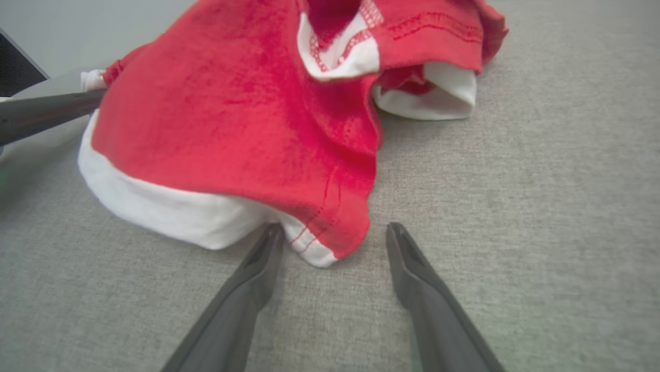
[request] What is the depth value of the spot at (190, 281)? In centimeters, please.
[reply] Roughly 10.6 centimeters
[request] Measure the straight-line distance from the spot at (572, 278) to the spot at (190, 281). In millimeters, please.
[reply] Roughly 140 millimeters
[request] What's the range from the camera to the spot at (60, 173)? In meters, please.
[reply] Roughly 0.175 meters
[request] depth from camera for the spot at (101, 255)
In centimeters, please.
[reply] Roughly 12.4 centimeters
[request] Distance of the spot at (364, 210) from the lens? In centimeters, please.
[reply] Roughly 10.0 centimeters
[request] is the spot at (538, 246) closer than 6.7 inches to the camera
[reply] Yes
